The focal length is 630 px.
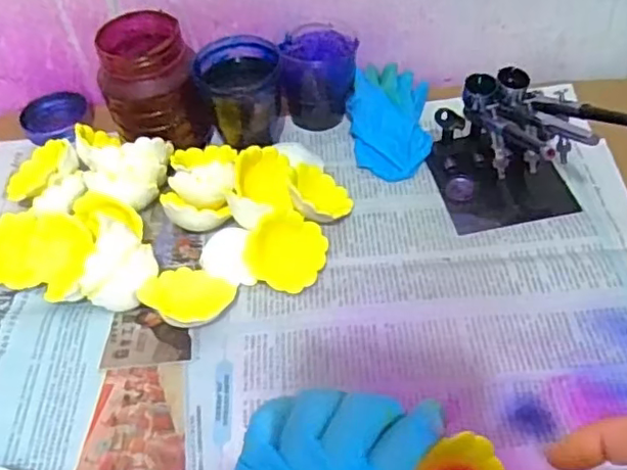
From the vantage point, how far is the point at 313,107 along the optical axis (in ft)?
1.831

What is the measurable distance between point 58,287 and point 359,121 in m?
0.282

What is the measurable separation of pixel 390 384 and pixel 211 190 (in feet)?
0.649

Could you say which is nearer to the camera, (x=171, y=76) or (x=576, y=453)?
(x=576, y=453)

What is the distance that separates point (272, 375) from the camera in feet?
1.342

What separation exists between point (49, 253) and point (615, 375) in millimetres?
403

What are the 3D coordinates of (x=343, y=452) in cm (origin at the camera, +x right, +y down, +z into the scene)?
(1.2, 9.0, 25.8)

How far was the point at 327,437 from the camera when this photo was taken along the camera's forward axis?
0.865 ft

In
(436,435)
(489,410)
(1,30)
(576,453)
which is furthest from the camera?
(1,30)

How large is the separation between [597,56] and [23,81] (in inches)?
21.83

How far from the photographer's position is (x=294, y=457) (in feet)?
0.856

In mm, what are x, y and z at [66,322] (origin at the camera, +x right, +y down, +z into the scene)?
(-177, 63, 450)

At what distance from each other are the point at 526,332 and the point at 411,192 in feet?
0.505

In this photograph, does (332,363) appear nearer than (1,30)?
Yes

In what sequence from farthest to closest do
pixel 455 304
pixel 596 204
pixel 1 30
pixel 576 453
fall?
1. pixel 1 30
2. pixel 596 204
3. pixel 455 304
4. pixel 576 453

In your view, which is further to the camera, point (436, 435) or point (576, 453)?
point (436, 435)

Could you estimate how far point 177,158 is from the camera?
53.8cm

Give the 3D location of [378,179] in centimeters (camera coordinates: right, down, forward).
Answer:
(5.5, -4.7, 52.9)

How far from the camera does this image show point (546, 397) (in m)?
0.392

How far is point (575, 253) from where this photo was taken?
1.508 ft

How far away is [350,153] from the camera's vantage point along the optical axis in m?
0.549

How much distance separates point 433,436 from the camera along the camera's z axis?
28.4 cm

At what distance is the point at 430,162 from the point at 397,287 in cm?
13.5
